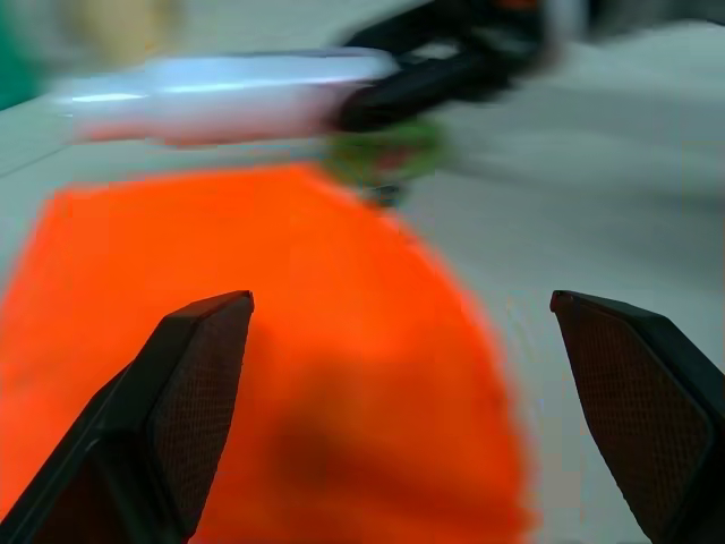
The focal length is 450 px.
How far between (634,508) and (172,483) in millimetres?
71

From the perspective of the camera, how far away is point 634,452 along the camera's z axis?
0.071m

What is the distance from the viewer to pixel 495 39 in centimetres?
19.2

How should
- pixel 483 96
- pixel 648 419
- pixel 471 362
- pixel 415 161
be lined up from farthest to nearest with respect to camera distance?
pixel 415 161 → pixel 483 96 → pixel 471 362 → pixel 648 419

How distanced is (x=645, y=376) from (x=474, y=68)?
0.162m

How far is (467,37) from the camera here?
0.651 ft

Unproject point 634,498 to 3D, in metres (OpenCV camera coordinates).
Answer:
(0.044, 0.036, 0.071)

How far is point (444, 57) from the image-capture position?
0.196 metres

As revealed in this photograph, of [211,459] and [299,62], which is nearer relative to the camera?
[211,459]

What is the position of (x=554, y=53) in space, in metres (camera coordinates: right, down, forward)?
(0.082, -0.094, 0.189)

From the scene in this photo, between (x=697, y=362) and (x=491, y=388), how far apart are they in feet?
0.267

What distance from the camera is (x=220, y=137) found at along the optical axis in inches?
7.54

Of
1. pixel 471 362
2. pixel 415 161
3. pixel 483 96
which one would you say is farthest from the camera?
pixel 415 161

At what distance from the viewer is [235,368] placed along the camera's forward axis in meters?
0.090

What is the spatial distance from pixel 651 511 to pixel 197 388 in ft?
0.238

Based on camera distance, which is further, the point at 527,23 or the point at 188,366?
the point at 527,23

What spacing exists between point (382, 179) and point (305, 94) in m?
0.081

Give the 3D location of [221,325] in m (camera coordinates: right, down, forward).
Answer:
(-0.027, 0.010, 0.085)

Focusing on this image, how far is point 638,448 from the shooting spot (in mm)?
71

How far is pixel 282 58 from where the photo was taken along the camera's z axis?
188mm

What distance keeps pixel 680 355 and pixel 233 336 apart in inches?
3.08

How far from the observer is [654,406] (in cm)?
6.7
